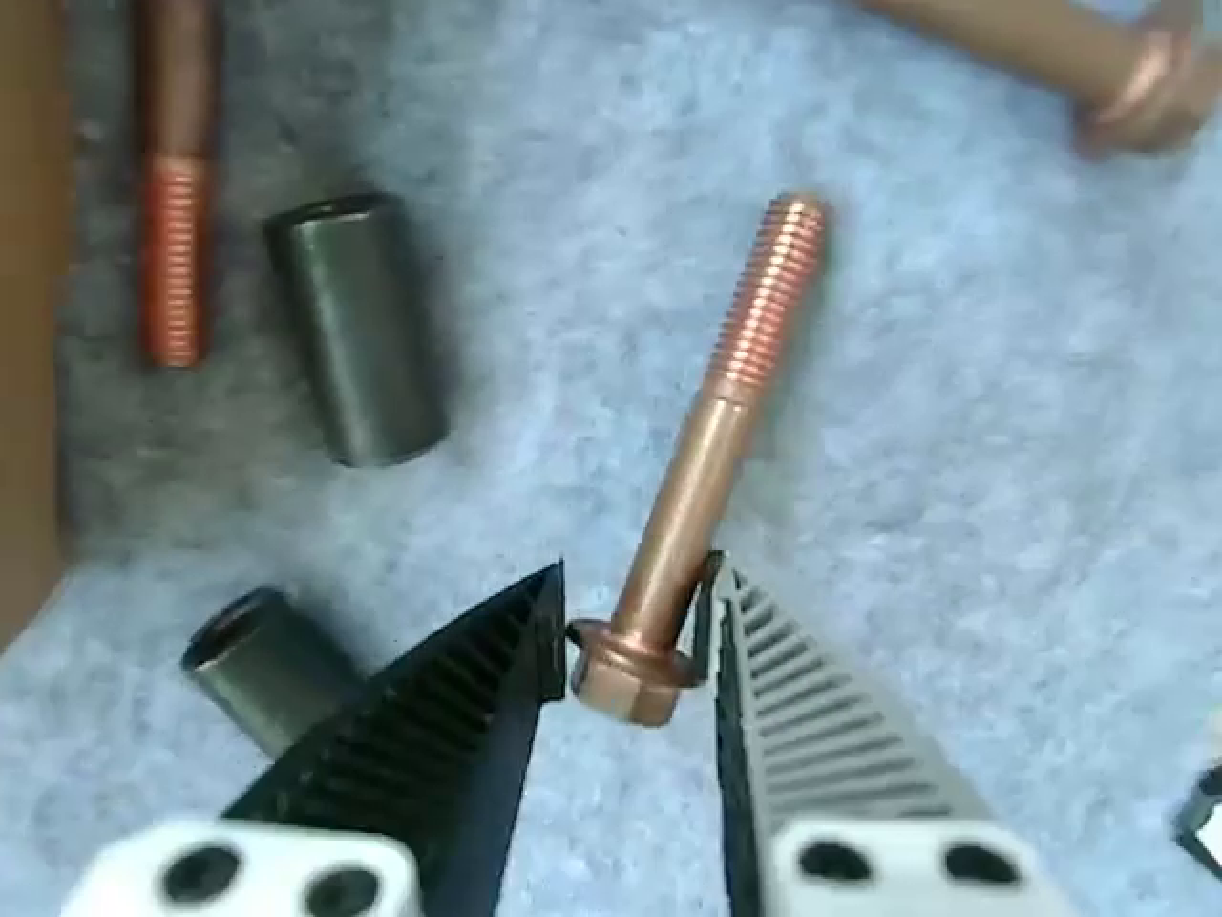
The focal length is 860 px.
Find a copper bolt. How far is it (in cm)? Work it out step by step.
Location: (724, 409)
Edge pixels: (614, 715), (768, 207)
Size in pixels = √((768 − 614)² + (715 − 207)²) = 531 px
True size ≈ 7.3 cm
Distance = focal length × true size ÷ size in pixels = 860 × 7.3 ÷ 531 = 11.8 cm
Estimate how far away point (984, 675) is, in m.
0.159
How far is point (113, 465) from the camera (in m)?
0.129
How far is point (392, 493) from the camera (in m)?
0.135
